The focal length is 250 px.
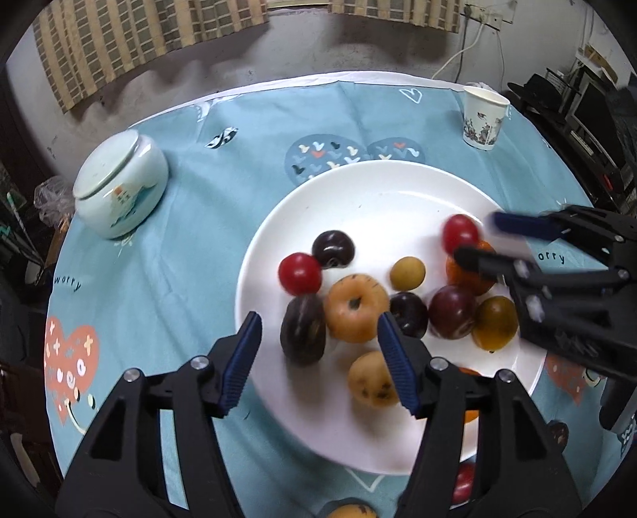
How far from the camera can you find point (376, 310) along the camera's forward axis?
0.146 m

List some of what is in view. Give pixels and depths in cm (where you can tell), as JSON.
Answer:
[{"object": "paper cup", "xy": [484, 120], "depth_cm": 23.6}, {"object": "white plate", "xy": [398, 187], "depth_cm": 21.9}, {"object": "dark plum", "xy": [302, 334], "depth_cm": 13.5}, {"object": "red fruit", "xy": [464, 481]}, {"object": "tan fruit", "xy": [354, 313], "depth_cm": 14.4}, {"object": "lidded pale ceramic jar", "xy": [119, 187], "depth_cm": 18.1}]

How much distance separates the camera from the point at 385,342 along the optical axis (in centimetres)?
10.7

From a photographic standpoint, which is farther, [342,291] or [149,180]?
[149,180]

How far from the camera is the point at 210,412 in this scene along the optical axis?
5.8 cm

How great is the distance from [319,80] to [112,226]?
1.296 feet

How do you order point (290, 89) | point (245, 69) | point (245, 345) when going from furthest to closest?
point (245, 69), point (290, 89), point (245, 345)

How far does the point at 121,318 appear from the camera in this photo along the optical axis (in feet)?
0.572

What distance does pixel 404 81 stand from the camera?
0.357 m

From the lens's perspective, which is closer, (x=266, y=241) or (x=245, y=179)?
(x=266, y=241)

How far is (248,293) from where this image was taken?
0.161 metres

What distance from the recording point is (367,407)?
140mm

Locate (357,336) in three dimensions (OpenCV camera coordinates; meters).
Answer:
(0.024, 0.051, 0.142)

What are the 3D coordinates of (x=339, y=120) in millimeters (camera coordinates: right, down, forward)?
(28, -179, 296)

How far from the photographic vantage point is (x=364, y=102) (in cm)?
31.9

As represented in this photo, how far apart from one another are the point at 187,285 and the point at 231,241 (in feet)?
0.189

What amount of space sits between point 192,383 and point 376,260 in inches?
6.46

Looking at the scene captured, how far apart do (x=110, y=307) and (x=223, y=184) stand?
183 mm
